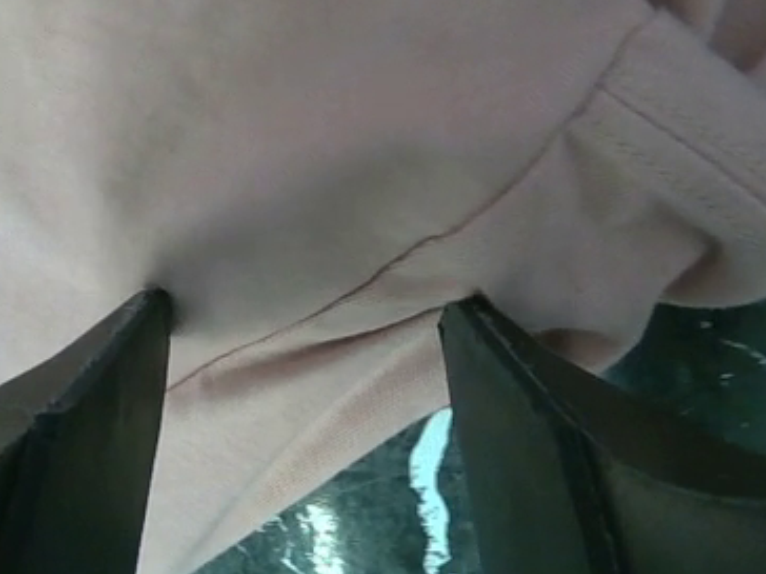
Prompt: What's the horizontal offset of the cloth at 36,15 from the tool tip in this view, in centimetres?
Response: Left by 4.5 cm

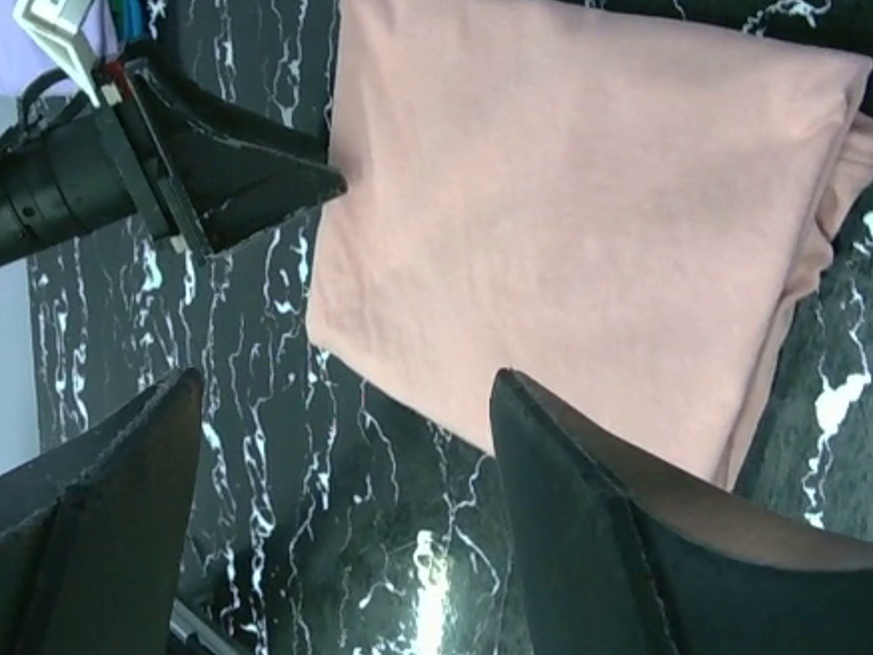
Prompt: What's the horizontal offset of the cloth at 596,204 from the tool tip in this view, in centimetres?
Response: Right by 10.1 cm

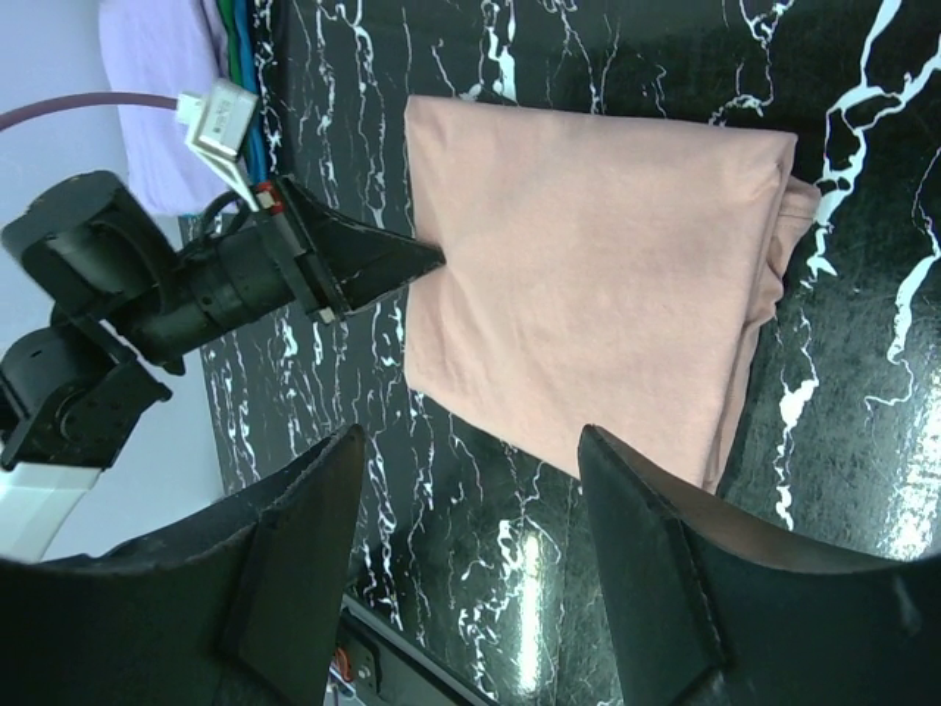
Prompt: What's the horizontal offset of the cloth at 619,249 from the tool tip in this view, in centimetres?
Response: Right by 7.7 cm

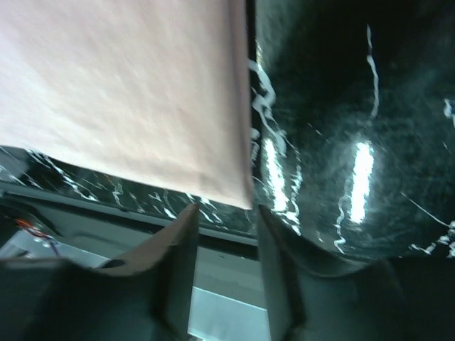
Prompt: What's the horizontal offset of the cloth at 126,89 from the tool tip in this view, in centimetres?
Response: Left by 4.7 cm

